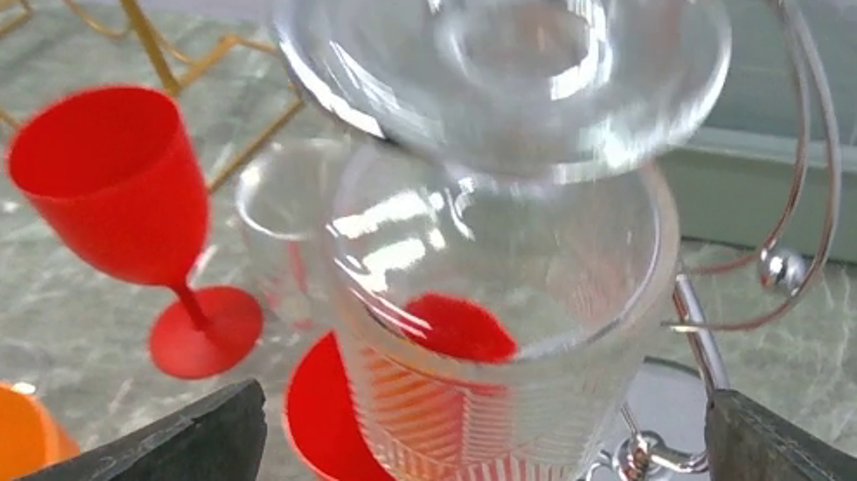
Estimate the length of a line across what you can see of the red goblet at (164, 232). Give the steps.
Physical span ≈ 18.1 cm
Endpoints: (61, 101), (254, 347)
Apparent span = √((254 − 61)² + (347 − 101)²) = 313 px
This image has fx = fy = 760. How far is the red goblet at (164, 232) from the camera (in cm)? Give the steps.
Depth = focal length × physical span ÷ apparent span = 760 × 18.1 ÷ 313 = 43.9 cm
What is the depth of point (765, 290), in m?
0.48
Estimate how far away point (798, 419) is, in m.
0.45
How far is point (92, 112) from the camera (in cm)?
39.3
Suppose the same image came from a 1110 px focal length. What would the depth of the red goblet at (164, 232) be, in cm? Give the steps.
Depth = focal length × physical span ÷ apparent span = 1110 × 18.1 ÷ 313 = 64.2 cm
